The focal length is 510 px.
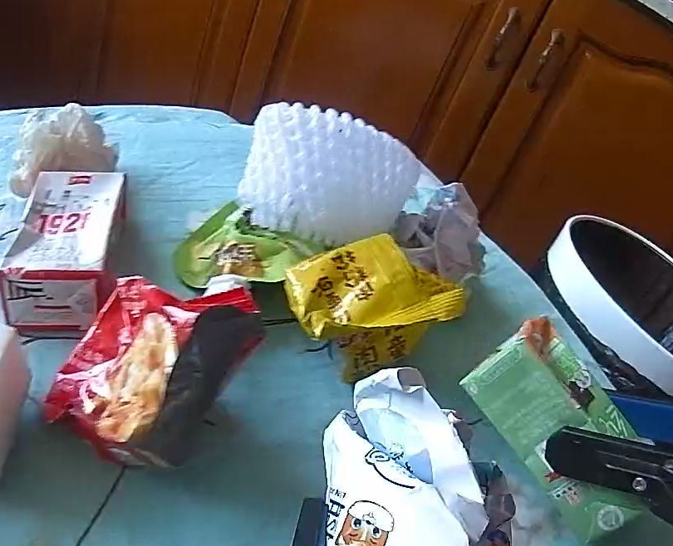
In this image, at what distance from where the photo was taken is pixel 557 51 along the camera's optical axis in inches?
26.33

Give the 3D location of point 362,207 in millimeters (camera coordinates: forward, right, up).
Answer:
(248, 12, 32)

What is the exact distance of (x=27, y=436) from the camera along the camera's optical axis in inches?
6.75

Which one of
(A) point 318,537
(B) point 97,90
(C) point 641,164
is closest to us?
(A) point 318,537

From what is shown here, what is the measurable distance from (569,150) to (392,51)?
312 mm

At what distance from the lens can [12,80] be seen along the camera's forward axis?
1168mm

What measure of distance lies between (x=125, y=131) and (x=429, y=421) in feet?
1.132

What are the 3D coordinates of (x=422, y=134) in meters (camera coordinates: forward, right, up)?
(0.823, 0.136, 0.229)

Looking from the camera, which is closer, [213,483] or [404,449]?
[404,449]

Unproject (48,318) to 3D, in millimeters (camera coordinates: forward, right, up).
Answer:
(205, -127, -15)

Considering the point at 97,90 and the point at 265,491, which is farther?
the point at 97,90

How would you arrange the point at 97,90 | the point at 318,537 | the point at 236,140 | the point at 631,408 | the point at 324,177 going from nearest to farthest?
the point at 318,537 → the point at 631,408 → the point at 324,177 → the point at 236,140 → the point at 97,90

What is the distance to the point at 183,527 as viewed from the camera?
16.8cm

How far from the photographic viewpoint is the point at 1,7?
3.491ft

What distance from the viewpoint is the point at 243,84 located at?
918 mm

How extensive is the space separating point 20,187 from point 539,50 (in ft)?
2.263

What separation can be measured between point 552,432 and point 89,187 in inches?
9.40

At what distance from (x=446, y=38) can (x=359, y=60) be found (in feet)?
0.486

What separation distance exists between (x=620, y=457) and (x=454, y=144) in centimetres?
71.2

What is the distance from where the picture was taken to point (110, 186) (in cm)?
24.4

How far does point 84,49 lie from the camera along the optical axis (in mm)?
1025

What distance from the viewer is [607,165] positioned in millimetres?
709

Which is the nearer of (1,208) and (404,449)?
(404,449)
